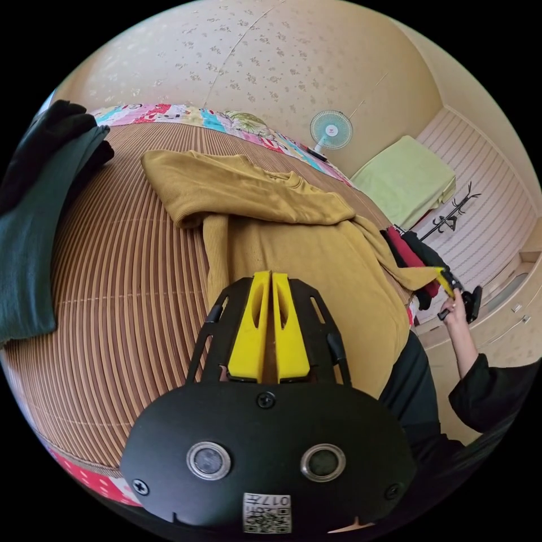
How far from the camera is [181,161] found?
19.3 centimetres

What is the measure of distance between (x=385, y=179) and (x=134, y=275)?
9.077 ft

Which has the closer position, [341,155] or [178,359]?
[178,359]

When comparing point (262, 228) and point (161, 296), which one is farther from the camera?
point (262, 228)

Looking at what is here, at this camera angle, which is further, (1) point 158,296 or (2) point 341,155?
(2) point 341,155

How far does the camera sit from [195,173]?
0.204 m

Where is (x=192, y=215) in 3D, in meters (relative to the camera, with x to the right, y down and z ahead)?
(-0.104, -0.079, 0.183)

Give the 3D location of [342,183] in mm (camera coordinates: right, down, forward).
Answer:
(537, -717, 1035)

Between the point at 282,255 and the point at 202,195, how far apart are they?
5.85 inches

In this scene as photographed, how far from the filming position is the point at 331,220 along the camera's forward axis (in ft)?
1.249

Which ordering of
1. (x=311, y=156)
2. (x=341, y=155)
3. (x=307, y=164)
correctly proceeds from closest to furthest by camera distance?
1. (x=307, y=164)
2. (x=311, y=156)
3. (x=341, y=155)

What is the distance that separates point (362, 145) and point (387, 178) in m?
0.584

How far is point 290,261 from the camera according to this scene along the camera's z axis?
0.836ft

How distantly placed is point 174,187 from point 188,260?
0.104m

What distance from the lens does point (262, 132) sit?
873 millimetres

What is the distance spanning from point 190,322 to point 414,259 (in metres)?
0.897

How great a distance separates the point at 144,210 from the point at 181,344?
0.191 m

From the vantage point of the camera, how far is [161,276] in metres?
0.144

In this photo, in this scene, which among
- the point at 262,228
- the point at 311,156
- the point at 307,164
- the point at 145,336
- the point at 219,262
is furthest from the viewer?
the point at 311,156

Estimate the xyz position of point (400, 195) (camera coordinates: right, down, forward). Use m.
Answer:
(1.758, -1.129, 1.616)

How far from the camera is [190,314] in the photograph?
14.1 cm

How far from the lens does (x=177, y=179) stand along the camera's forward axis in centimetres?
17.6

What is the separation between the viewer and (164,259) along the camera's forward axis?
0.508 feet
